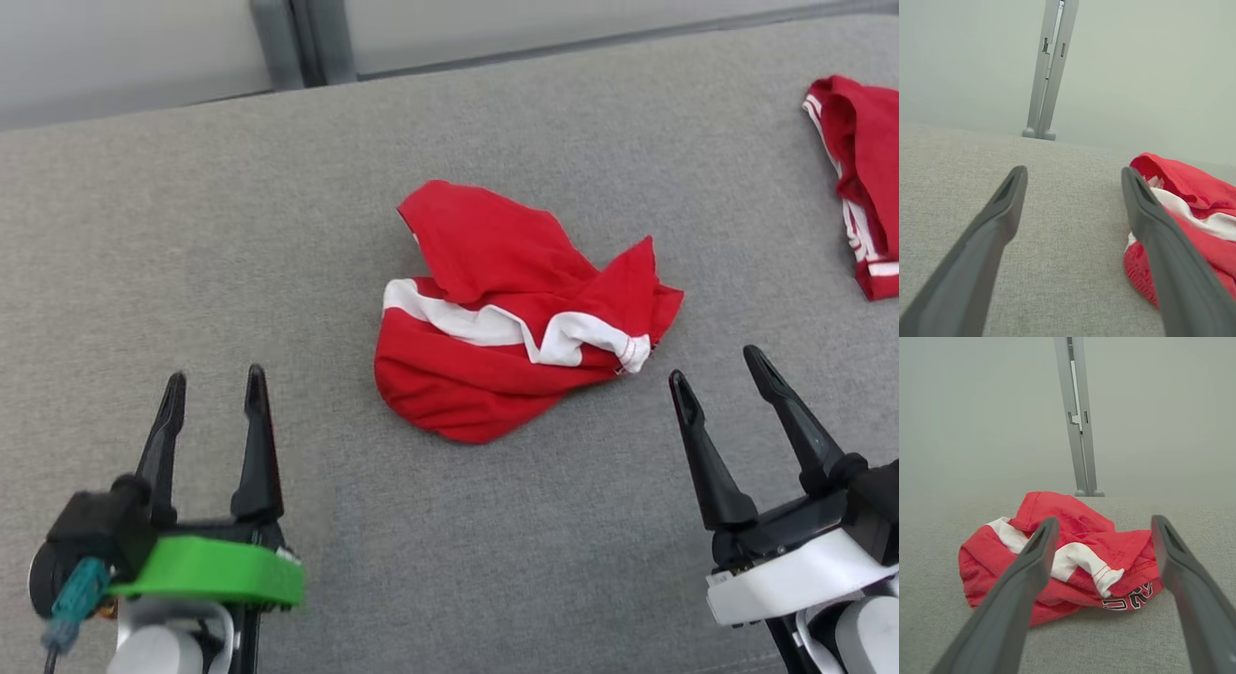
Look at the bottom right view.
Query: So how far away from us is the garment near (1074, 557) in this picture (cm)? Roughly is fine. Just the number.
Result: 21
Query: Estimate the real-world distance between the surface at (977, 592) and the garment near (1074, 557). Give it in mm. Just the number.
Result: 111
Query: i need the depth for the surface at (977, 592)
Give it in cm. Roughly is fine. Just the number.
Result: 24
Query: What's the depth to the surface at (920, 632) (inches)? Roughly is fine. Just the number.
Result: 10
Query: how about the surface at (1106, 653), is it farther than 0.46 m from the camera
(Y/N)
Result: N.
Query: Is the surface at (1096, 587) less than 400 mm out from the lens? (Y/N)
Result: Y.
